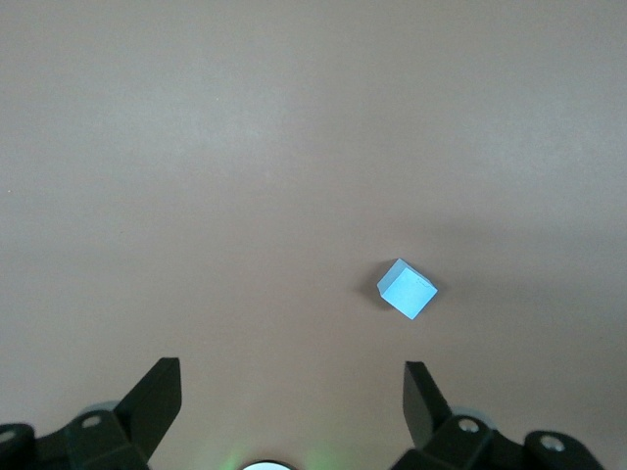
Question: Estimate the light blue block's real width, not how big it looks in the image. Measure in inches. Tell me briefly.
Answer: Around 3.0 in across.

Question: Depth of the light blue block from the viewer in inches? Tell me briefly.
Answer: Somewhere near 22.3 in.

